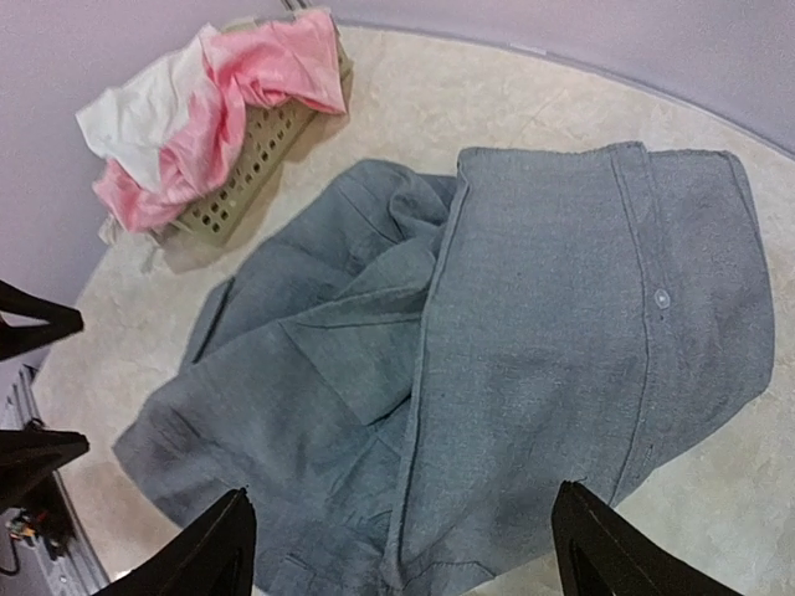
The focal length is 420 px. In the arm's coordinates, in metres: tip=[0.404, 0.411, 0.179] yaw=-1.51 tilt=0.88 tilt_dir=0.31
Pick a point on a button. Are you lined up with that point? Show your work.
Button: at (661, 297)
Going straight down, the gripper lands at: (466, 492)
Gap right in the image ≈ 0.118 m
Gap up in the image ≈ 0.094 m
Image right, in the arm's axes = (cos(yaw), sin(yaw)) = (cos(-1.51), sin(-1.51)) = (0.061, -0.998)
Image up, in the arm's axes = (-sin(yaw), cos(yaw)) = (0.998, 0.061)
Move = gap right * image right + gap up * image up = 0.118 * (0.061, -0.998) + 0.094 * (0.998, 0.061) = (0.101, -0.112) m
New position = tip + move = (0.404, 0.411) + (0.101, -0.112) = (0.505, 0.299) m
Distance to move = sqrt(0.101^2 + (-0.112)^2) = 0.151 m
Lined up (within 0.02 m)? 0.151 >= 0.02, so no
